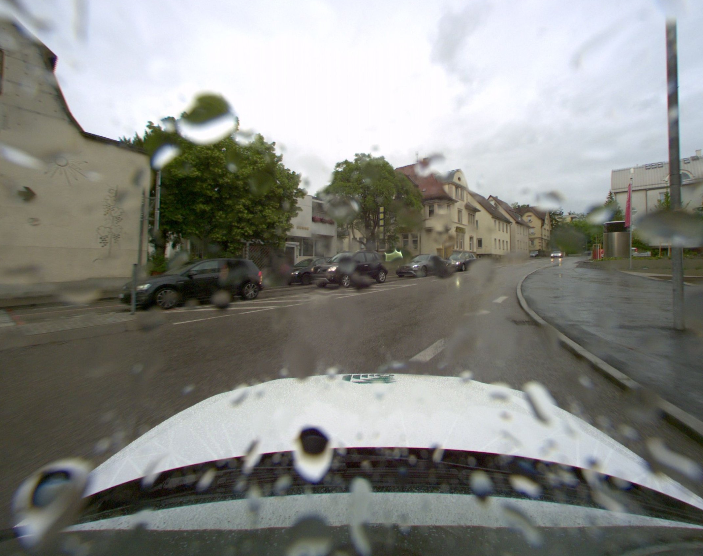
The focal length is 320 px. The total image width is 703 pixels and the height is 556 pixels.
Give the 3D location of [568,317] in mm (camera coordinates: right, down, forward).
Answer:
(4449, 794, 6446)

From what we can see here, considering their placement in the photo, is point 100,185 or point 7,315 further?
point 100,185

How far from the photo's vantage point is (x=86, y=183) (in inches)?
545

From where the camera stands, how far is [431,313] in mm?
7802

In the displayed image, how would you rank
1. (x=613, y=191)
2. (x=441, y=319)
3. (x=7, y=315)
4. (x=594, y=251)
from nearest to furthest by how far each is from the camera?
(x=441, y=319)
(x=7, y=315)
(x=594, y=251)
(x=613, y=191)

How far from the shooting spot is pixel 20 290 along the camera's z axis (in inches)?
499

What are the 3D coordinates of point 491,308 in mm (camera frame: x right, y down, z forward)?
(3698, 783, 8338)

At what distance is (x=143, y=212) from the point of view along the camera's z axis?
50.1 ft

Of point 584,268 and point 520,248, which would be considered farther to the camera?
point 520,248

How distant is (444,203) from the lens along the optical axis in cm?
3728

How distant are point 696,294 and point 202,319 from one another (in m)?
13.3

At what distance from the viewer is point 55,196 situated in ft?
43.4

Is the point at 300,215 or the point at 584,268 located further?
the point at 300,215

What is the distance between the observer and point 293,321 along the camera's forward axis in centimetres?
694

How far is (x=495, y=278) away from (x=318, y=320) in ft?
40.6

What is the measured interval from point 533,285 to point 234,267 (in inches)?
435

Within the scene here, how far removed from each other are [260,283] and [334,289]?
292 cm

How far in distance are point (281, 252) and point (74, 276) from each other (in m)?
18.4

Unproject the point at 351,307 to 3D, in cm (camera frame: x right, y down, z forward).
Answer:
(2, 76, 854)

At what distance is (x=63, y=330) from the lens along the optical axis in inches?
232

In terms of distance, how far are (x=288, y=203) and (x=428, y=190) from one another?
2374 centimetres

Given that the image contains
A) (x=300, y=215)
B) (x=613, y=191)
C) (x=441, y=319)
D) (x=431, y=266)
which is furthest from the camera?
(x=613, y=191)

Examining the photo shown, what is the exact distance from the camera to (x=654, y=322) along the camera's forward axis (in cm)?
576
